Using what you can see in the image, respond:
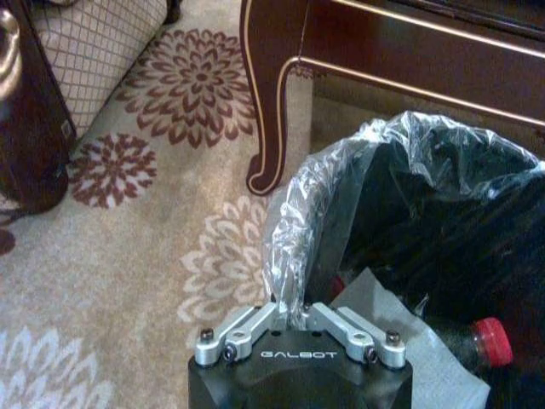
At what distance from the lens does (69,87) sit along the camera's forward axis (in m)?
0.64

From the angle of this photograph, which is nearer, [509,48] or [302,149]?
[509,48]

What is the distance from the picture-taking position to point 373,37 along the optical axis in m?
0.50

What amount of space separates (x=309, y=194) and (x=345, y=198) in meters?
0.04

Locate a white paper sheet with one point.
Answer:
(431, 361)

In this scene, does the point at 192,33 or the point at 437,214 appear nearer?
the point at 437,214

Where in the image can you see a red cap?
[492, 342]

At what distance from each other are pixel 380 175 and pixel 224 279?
47.9 centimetres

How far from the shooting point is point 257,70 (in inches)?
22.03

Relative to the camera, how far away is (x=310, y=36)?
51.1cm

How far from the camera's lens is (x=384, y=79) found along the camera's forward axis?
1.758 ft

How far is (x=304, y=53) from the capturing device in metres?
0.53

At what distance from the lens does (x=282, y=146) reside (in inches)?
26.09

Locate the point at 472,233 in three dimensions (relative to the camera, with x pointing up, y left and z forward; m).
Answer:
(-0.018, -0.165, 0.231)

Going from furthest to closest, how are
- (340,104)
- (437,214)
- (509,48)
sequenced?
(340,104) → (509,48) → (437,214)

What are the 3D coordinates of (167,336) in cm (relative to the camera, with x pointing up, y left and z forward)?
(-19.6, 21.7, 54.6)

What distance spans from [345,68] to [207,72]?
2.116ft

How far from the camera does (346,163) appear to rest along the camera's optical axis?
19.4cm

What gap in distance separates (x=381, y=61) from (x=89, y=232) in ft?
2.25
